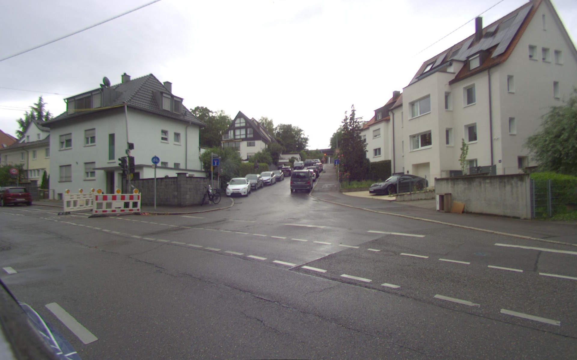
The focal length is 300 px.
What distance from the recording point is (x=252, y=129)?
68.8m

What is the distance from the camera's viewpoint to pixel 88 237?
8979 millimetres

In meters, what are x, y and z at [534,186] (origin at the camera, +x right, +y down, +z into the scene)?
(8.48, 0.25, 10.15)

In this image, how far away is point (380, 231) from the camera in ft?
27.8

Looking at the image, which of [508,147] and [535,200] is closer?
[535,200]

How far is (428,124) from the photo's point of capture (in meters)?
26.0

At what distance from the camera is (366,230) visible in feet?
28.1

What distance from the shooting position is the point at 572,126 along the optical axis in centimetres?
1133

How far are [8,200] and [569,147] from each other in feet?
108

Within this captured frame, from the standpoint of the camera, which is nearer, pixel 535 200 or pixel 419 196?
pixel 535 200

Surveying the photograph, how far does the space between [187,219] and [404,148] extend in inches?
902

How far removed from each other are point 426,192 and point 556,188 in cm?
783

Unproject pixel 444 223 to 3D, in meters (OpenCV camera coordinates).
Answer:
(5.14, 1.39, 9.58)

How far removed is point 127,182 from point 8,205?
1014cm

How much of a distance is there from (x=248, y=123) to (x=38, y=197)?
150ft

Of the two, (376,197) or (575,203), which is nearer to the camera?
(575,203)

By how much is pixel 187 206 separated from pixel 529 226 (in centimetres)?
1557

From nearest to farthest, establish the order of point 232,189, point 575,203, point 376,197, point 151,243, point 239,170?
point 575,203
point 376,197
point 232,189
point 151,243
point 239,170

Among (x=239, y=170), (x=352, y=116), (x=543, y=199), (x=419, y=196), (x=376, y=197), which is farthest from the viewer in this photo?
(x=352, y=116)

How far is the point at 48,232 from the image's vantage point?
9990mm

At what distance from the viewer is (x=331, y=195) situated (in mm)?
24681

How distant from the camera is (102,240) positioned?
8522 mm

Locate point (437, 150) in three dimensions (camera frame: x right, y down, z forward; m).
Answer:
(12.75, -2.31, 24.98)
